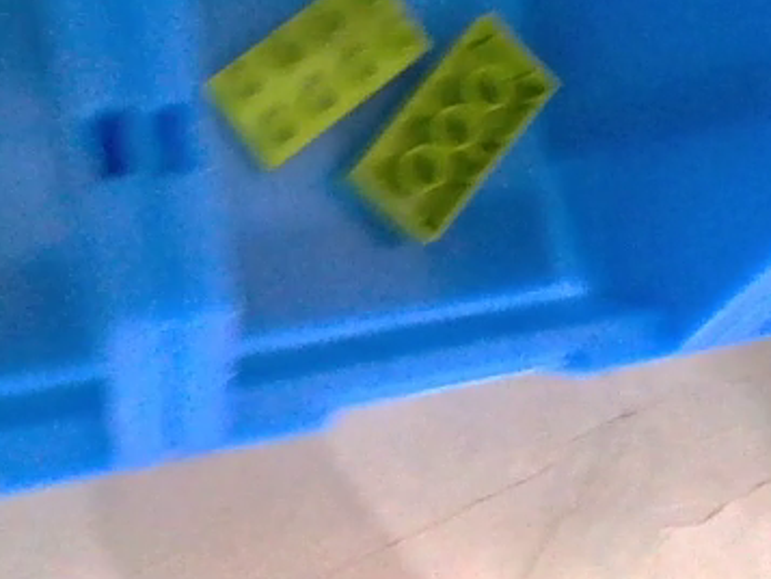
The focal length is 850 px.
In this picture, how far from the camera is the lime-green lego at (x=353, y=39), in inches? Format: JSON
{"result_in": 10.0}

check: width of the lime-green lego at (x=353, y=39) < 2.3 in? Format: JSON
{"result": true}

How far does the lime-green lego at (x=353, y=39) extend at its longest, in inches? Format: JSON
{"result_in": 2.5}

